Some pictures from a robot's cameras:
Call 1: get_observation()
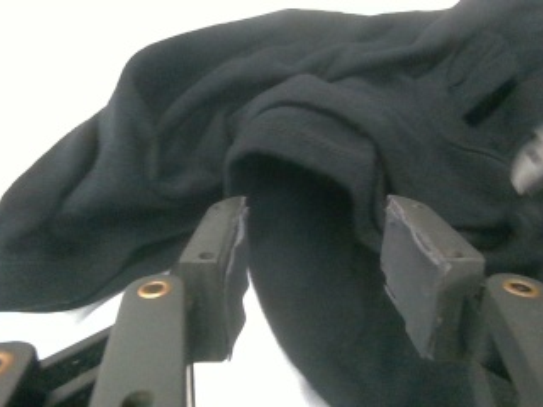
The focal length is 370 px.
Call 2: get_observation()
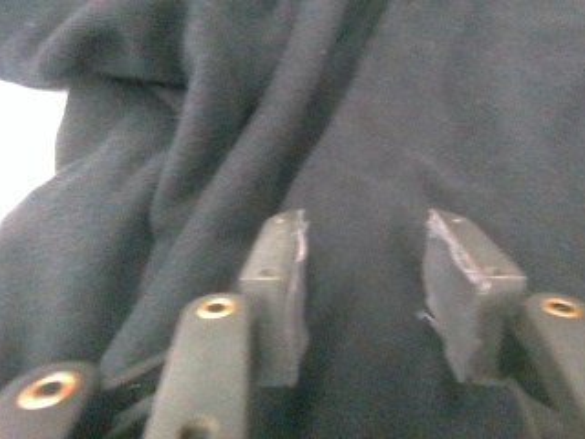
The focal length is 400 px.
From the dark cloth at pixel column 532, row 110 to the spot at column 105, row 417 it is 178 mm.
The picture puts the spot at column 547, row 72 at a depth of 166 mm.
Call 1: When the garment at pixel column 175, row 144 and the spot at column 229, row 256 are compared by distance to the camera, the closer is the spot at column 229, row 256.
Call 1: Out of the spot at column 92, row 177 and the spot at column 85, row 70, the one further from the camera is the spot at column 85, row 70.
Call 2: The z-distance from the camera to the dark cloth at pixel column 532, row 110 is 158 mm.
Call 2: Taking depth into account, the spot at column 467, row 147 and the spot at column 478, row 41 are 63 mm apart.
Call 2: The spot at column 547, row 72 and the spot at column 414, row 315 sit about 132 mm from each other.
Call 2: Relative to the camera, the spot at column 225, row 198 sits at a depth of 133 mm.
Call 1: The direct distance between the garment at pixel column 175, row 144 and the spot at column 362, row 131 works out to 76 mm.
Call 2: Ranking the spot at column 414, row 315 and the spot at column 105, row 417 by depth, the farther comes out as the spot at column 414, row 315.
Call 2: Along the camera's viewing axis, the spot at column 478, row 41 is 179 mm out.
